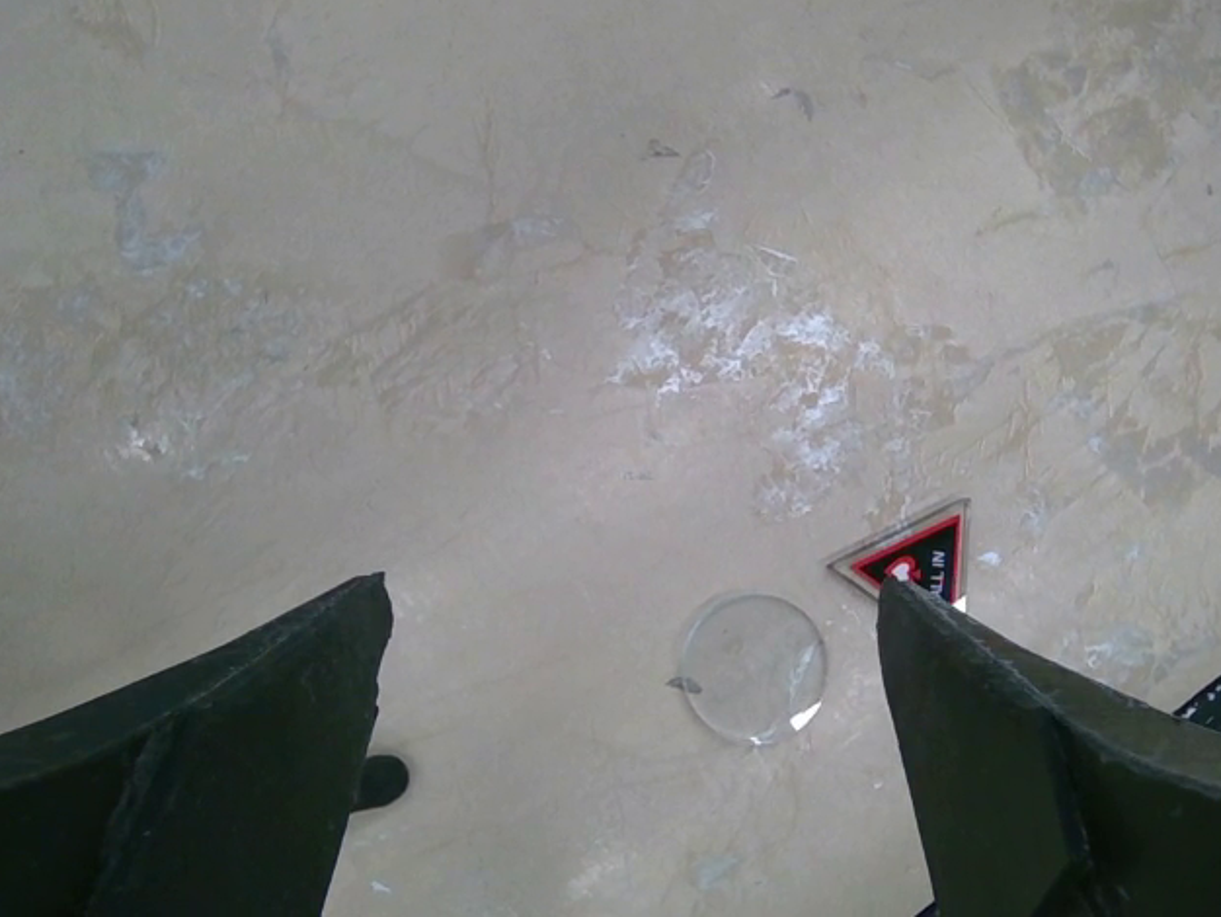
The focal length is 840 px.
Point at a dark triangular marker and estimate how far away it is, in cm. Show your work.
Pixel: (915, 555)
Edges: (845, 550), (964, 555)
Apparent size = √((964 - 845)² + (555 - 550)²) = 119 px
Physical size ≈ 5.3 cm
Depth = focal length × physical size / apparent size = 840 × 5.3 / 119 = 37.4 cm
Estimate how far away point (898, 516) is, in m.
0.378
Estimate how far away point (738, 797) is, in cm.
35.8
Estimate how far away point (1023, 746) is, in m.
0.088
